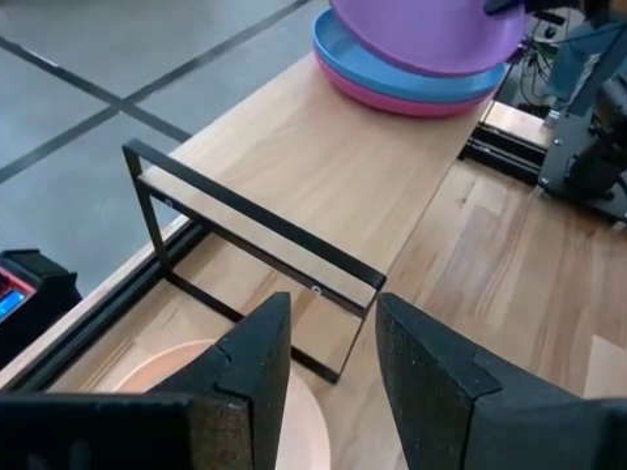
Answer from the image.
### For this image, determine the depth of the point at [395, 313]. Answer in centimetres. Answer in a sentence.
Seen from the camera, the point at [395, 313] lies at a depth of 9.1 centimetres.

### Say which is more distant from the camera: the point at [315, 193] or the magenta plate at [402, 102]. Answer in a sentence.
Checking the point at [315, 193] against the magenta plate at [402, 102], the farther from the camera turns out to be the magenta plate at [402, 102].

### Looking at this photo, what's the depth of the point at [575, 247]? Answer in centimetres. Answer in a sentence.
In camera coordinates, the point at [575, 247] has a depth of 53.6 centimetres.

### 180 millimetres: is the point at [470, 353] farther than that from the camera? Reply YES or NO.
NO

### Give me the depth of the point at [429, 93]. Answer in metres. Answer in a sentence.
The distance from the camera to the point at [429, 93] is 0.381 metres.

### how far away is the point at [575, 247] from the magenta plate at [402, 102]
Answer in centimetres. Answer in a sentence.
The real-world distance between the magenta plate at [402, 102] and the point at [575, 247] is approximately 31.9 centimetres.

